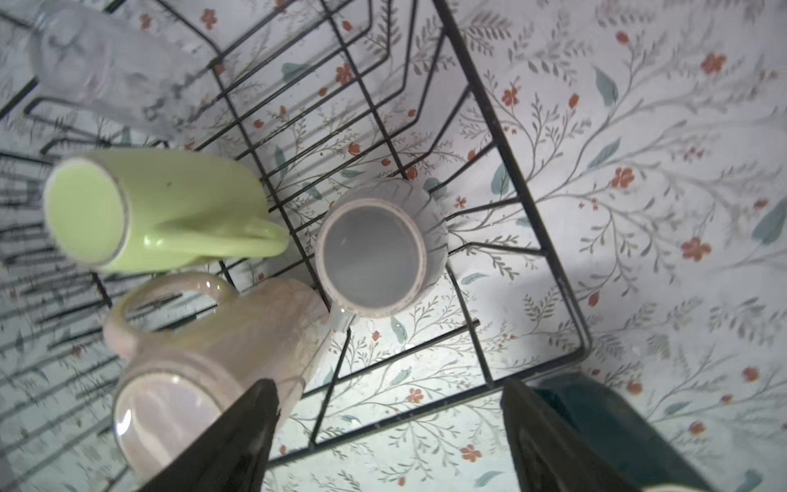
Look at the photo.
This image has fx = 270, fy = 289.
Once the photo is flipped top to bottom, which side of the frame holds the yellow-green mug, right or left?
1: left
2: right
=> 1
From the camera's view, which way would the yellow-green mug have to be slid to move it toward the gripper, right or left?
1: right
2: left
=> 1
